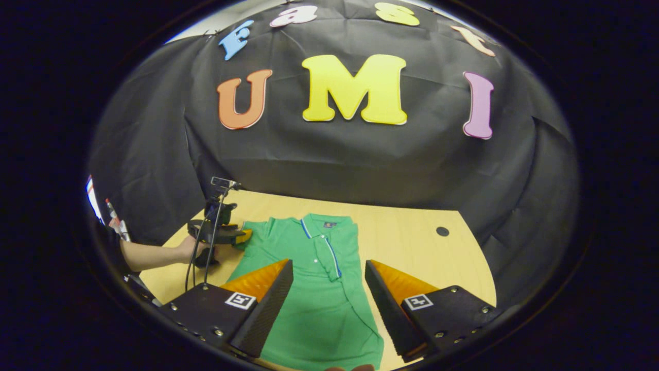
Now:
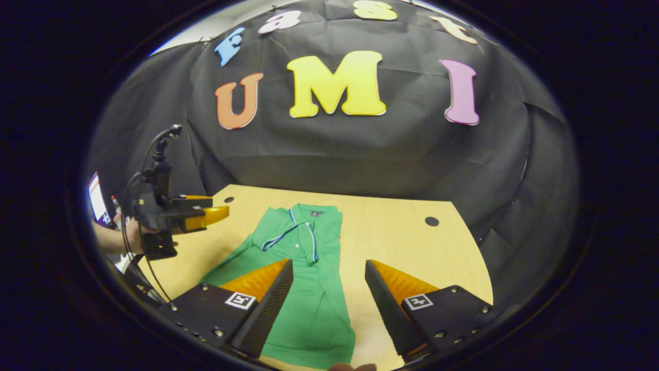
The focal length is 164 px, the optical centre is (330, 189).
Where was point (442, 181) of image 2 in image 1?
[451, 191]
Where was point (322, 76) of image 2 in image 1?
[341, 78]
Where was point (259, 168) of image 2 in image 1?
[264, 173]
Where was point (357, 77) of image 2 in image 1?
[379, 83]
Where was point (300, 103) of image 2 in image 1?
[315, 106]
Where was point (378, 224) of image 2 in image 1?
[393, 235]
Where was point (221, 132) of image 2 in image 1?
[222, 131]
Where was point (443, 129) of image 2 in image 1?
[458, 142]
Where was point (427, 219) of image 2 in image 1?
[438, 229]
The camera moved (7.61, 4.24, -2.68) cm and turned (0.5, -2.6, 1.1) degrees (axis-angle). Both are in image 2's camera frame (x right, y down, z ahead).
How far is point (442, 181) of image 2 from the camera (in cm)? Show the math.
In image 1: (451, 191)
Lens distortion: too large to triangulate
Depth ≈ 54.7 cm
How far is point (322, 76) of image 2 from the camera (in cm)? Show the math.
In image 1: (341, 78)
Lens distortion: too large to triangulate
Depth ≈ 46.2 cm
